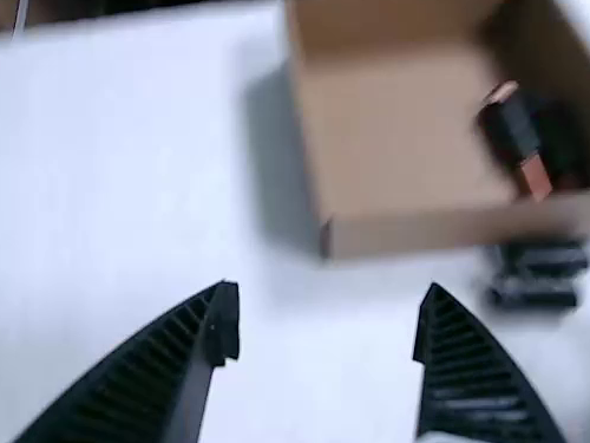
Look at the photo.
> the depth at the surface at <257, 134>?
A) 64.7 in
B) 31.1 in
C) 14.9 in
C
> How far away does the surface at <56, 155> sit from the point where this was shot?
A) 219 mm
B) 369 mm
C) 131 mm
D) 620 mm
B
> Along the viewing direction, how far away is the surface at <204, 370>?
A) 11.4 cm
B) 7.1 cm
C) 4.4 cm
A
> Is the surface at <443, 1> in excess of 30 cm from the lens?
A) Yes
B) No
A
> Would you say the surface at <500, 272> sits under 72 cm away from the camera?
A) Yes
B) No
A
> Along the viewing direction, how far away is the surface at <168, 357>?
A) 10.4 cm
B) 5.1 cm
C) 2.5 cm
A
